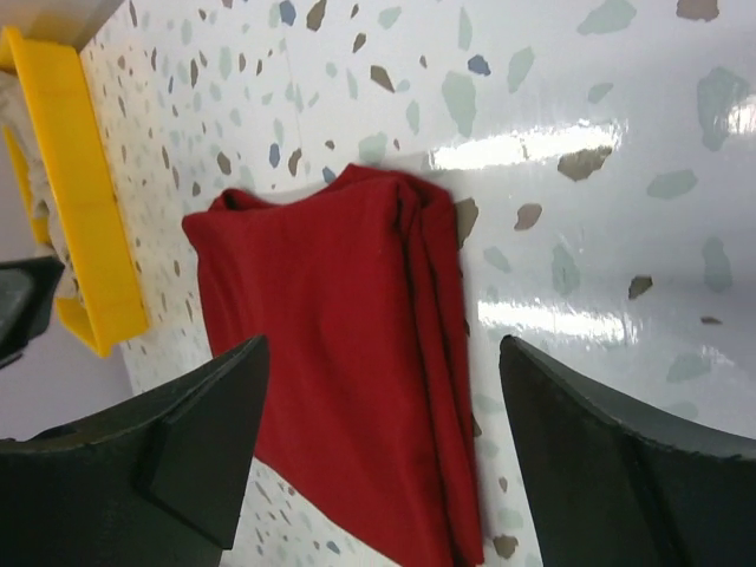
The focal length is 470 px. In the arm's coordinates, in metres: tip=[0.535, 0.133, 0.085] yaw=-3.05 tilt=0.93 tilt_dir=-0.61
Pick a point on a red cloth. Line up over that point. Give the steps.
Red cloth: at (345, 274)
Where the gripper would land: (508, 293)
Gap right in the image ≈ -0.091 m
Gap up in the image ≈ -0.009 m (measured in the arm's xy plane; from this camera angle, the point appears above the landing spot)
Image right, in the arm's axes = (cos(yaw), sin(yaw)) = (cos(-3.05), sin(-3.05)) = (-0.996, -0.091)
Image up, in the arm's axes = (-sin(yaw), cos(yaw)) = (0.091, -0.996)
Move = gap right · image right + gap up · image up = -0.091 · (-0.996, -0.091) + (-0.009) · (0.091, -0.996) = (0.090, 0.017) m
New position = tip + move = (0.535, 0.133) + (0.090, 0.017) = (0.625, 0.150) m
Distance to move = √(0.090² + 0.017²) = 0.092 m
Already lined up (within 0.02 m)? 0.092 ≥ 0.02, so no
